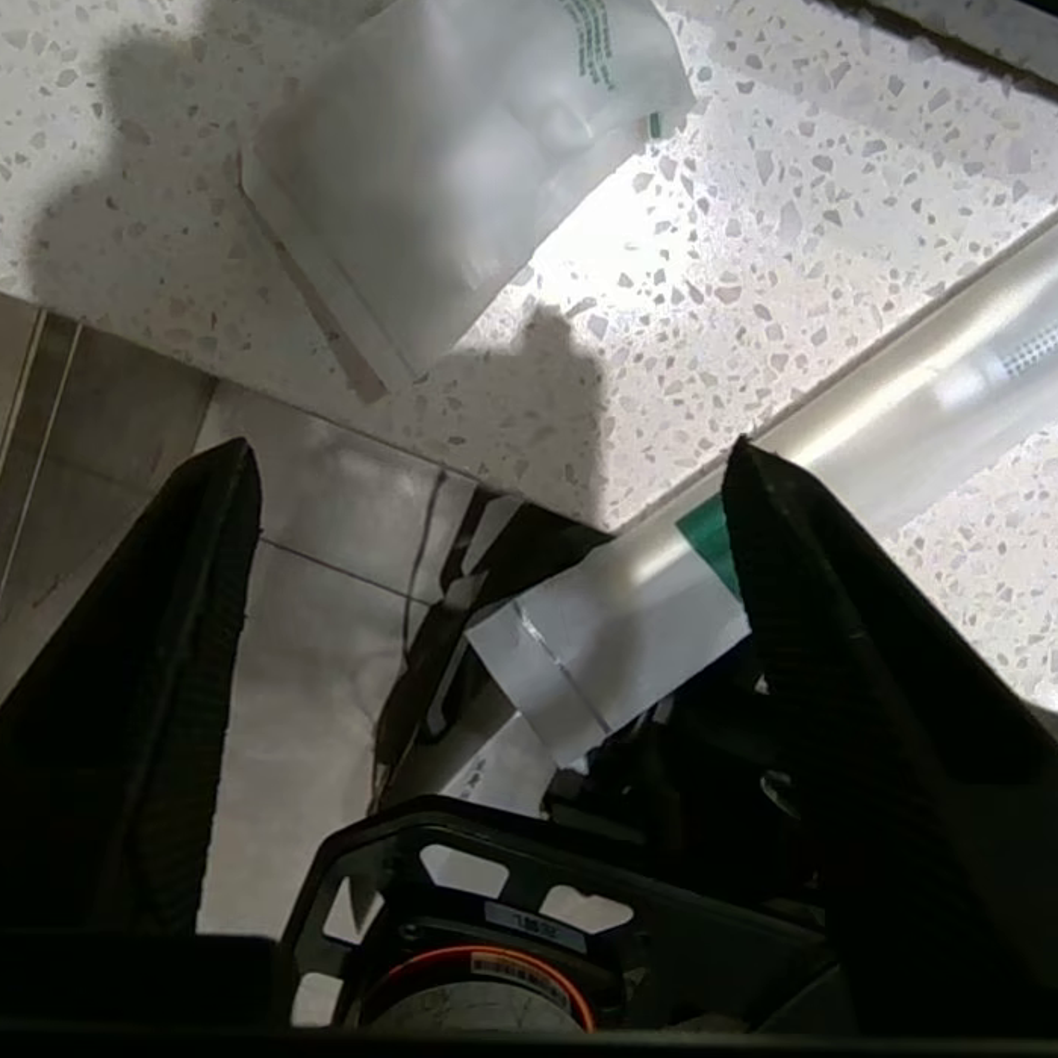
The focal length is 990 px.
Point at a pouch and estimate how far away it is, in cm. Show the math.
Location: (459, 167)
Edges: (353, 36), (546, 236)
Size in the image = sqrt((546 - 353)^2 + (236 - 36)^2) = 278 px
True size: about 5.9 cm
Depth = focal length * true size / size in the image = 990 * 5.9 / 278 = 21.0 cm
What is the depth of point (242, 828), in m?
1.330
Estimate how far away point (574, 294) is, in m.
0.223
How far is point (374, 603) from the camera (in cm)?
122.0
